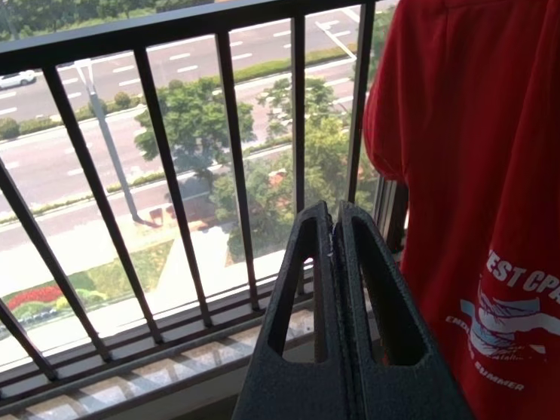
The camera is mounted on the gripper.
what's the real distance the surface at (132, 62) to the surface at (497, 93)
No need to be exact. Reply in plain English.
The distance is about 21 in.
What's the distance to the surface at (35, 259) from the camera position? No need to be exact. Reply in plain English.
The surface at (35, 259) sits about 36 in away.
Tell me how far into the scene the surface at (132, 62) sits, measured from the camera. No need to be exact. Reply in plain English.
29 in or so.
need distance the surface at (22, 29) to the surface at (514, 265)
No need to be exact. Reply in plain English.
I'd say 26 in.
